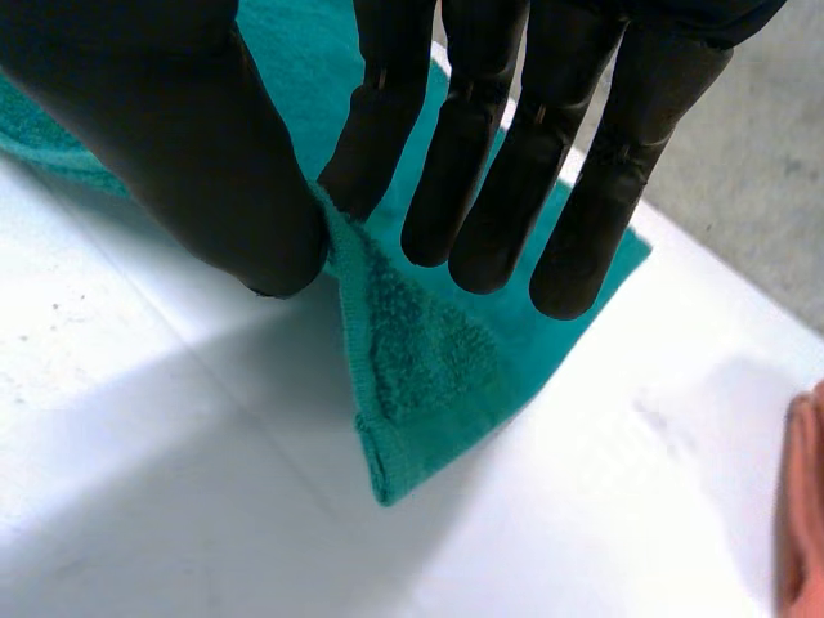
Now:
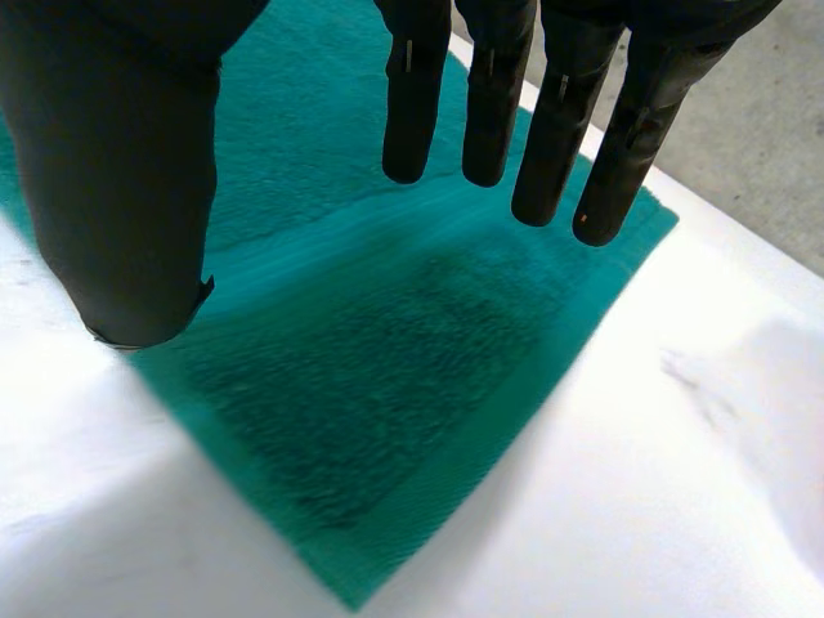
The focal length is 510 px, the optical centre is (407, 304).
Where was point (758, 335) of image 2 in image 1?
[723, 369]
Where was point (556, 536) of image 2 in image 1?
[535, 573]
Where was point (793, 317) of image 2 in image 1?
[755, 350]
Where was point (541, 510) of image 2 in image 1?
[522, 548]
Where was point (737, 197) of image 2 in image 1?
[709, 228]
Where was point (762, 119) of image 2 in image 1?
[736, 155]
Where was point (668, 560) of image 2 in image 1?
[633, 594]
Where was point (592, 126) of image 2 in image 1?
[574, 149]
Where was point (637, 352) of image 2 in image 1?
[612, 389]
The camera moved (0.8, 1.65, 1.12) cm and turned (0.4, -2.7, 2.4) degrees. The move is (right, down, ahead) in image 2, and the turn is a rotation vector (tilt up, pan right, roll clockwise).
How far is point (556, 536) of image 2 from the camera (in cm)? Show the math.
Match in image 1: (535, 573)
Lens distortion: small
Corrected for the turn = (535, 573) rotated by (-0.4, 2.7, -2.4) degrees = (573, 575)
Disparity in y = 575 - 536 = 39 px
Pixels from centre = 575 - 304 = 271 px
Depth = (focal length * move down - pixels from centre * move ahead) / disparity = (510 * 1.65 - 271 * 1.12) / 39 = (841.5 - 303.52) / 39 = 537.98 / 39 = 13.8 cm
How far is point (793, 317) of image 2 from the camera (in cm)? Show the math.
Match in image 1: (755, 350)
Lens distortion: small
Corrected for the turn = (755, 350) rotated by (-0.4, 2.7, -2.4) degrees = (793, 340)
Disparity in y = 340 - 317 = 23 px
Pixels from centre = 340 - 304 = 36 px
Depth = (focal length * move down - pixels from centre * move ahead) / disparity = (510 * 1.65 - 36 * 1.12) / 23 = (841.5 - 40.32) / 23 = 801.18 / 23 = 34.8 cm
